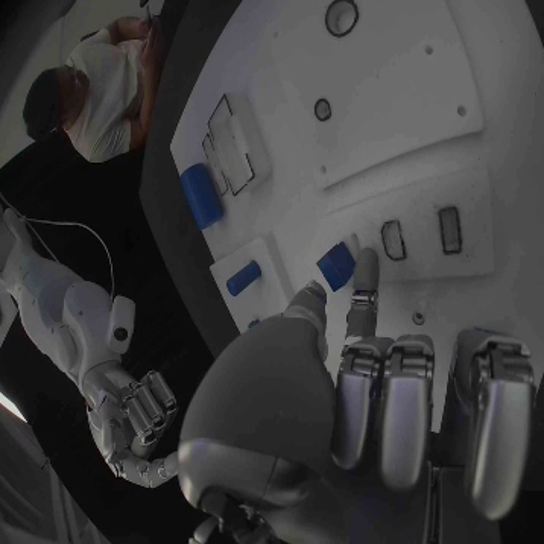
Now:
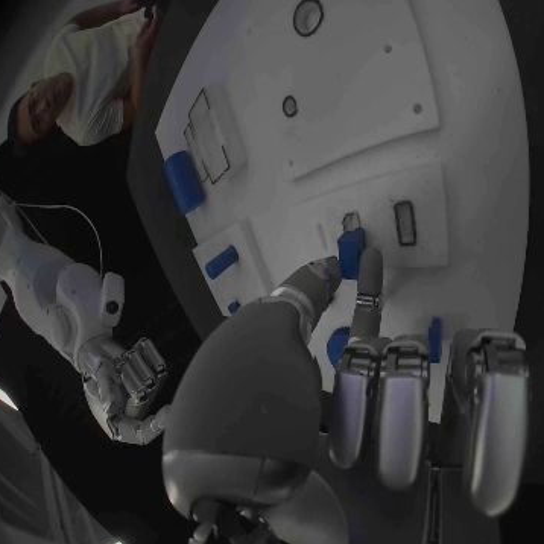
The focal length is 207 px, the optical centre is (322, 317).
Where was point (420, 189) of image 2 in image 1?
[466, 194]
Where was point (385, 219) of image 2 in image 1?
[428, 226]
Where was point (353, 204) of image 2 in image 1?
[392, 212]
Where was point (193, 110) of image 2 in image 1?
[213, 118]
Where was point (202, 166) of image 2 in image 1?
[222, 178]
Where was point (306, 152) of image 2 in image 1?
[341, 157]
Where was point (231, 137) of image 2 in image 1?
[255, 145]
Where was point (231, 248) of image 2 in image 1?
[253, 263]
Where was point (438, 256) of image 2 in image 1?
[483, 264]
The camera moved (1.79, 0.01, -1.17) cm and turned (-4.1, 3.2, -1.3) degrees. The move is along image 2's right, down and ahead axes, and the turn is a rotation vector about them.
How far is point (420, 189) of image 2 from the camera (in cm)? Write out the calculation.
In image 1: (466, 194)
Lens distortion: too large to triangulate
Depth by eye ≈ 9.8 cm
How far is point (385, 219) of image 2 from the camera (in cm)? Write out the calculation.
In image 1: (428, 226)
Lens distortion: too large to triangulate
Depth by eye ≈ 11.8 cm
